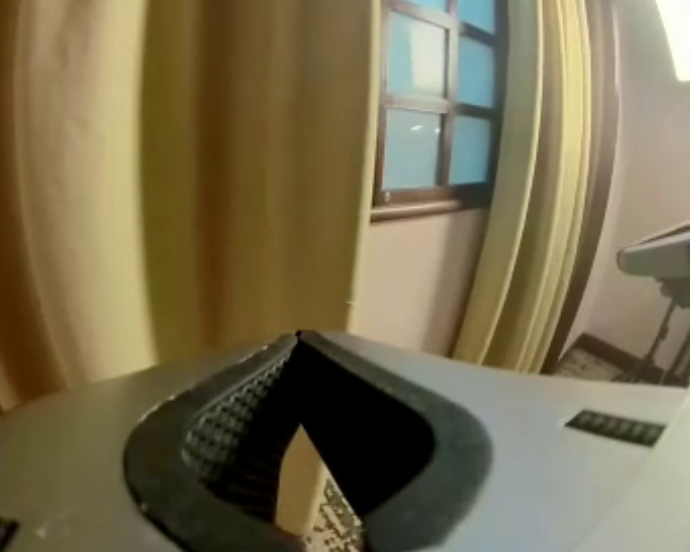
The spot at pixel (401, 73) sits 68.5cm from the camera.
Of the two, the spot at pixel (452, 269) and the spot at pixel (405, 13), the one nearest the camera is the spot at pixel (405, 13).
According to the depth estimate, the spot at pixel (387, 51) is 63.6cm from the camera.
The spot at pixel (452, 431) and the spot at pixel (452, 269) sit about 109.7cm from each other.
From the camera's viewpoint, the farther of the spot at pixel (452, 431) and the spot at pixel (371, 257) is the spot at pixel (371, 257).
